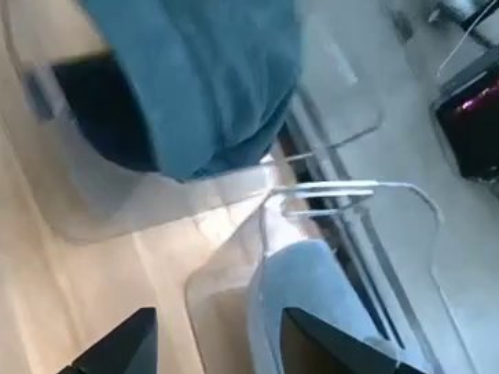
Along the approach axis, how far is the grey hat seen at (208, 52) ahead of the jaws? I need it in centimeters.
Something like 19.2 cm.
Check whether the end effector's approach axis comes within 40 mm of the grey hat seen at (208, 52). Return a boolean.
false
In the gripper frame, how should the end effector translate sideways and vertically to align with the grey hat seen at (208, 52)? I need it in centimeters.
Move the gripper 0.3 cm right and 7.1 cm up.
